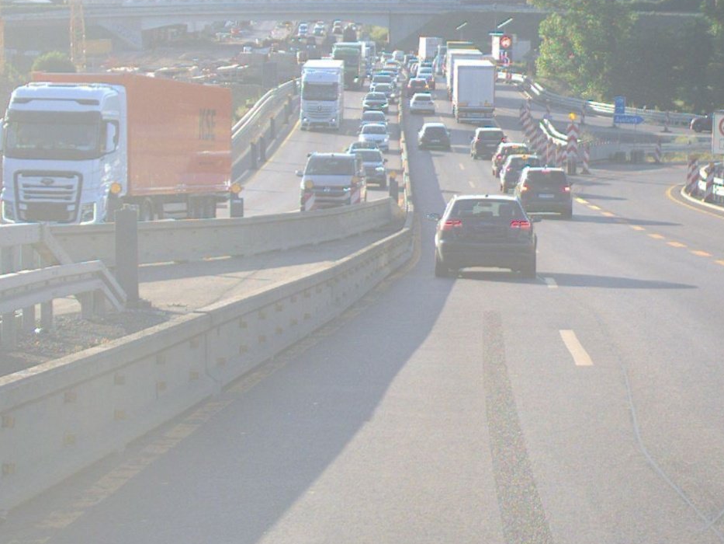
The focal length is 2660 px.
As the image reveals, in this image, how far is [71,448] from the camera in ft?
44.1

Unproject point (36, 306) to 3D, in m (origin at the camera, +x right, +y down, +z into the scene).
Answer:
(-2.75, 0.29, 22.69)

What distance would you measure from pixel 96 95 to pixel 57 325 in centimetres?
3936

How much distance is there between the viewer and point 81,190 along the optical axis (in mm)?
65317

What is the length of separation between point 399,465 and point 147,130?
50.8 m

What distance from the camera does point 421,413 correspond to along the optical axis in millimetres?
18565

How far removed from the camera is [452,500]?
44.5 feet

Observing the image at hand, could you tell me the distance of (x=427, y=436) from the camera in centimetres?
1694

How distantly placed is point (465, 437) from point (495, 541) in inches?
198

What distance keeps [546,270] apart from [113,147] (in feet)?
76.8

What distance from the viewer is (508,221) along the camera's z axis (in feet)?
145

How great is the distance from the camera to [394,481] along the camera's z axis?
14434 millimetres

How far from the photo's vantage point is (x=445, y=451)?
16.0 m

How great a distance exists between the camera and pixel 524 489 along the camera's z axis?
1411 centimetres

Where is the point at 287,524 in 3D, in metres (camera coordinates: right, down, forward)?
(-0.35, 1.19, 12.66)

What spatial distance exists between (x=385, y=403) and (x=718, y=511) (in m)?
6.25

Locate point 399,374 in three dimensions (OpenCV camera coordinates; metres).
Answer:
(0.31, 0.85, 22.23)
